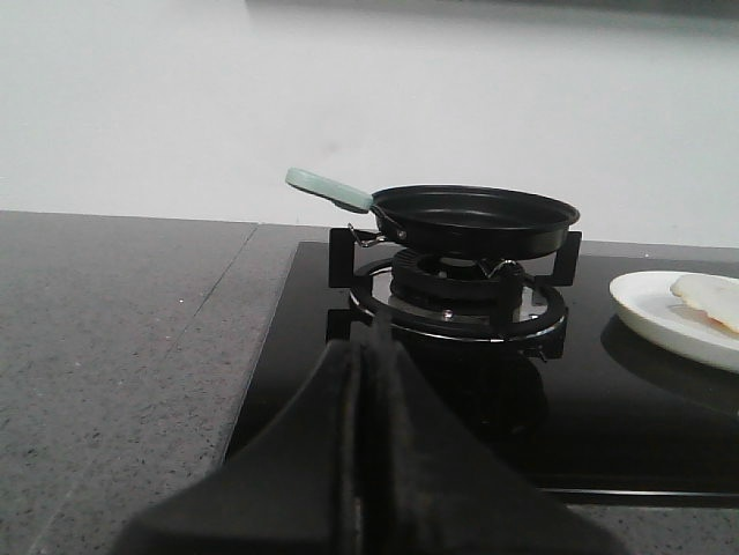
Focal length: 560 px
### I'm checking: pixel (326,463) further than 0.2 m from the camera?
No

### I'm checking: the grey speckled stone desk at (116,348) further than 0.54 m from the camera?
No

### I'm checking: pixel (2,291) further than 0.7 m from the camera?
No

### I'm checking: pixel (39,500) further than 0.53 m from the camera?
No

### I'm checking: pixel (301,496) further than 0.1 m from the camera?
No

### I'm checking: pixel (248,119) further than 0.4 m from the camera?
Yes

